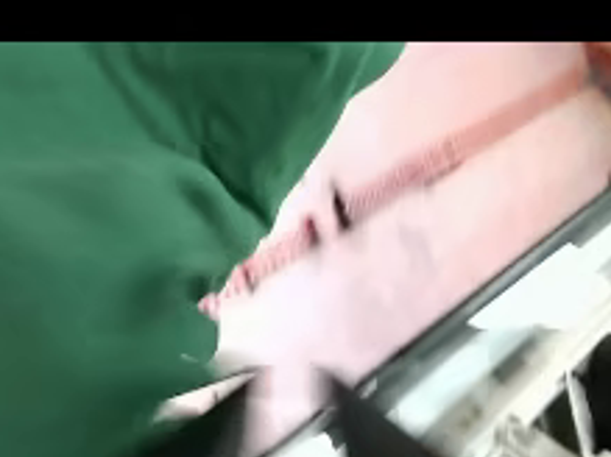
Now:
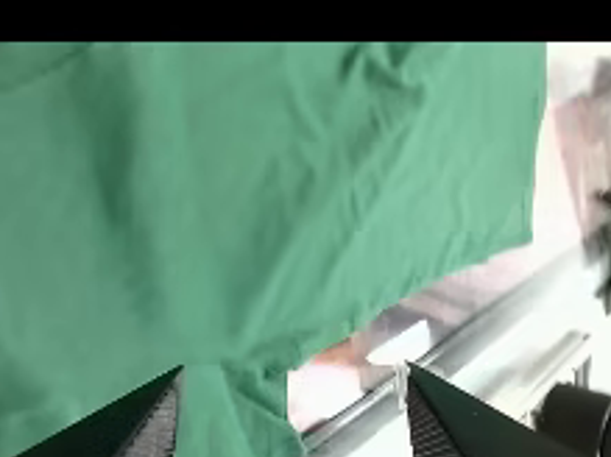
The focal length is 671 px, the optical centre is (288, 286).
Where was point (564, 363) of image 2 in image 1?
out of view
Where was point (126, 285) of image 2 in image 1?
out of view
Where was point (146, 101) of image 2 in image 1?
out of view
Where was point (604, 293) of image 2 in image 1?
out of view
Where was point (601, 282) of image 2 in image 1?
out of view
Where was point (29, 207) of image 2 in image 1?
out of view
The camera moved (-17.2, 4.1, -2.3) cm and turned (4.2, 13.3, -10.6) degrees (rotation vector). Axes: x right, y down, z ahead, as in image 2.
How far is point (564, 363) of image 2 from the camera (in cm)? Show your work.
Match in image 1: out of view, so can't triangulate
Estimated depth ~ 85.2 cm
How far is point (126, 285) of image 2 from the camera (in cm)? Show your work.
Match in image 1: out of view, so can't triangulate
Estimated depth ~ 33.9 cm
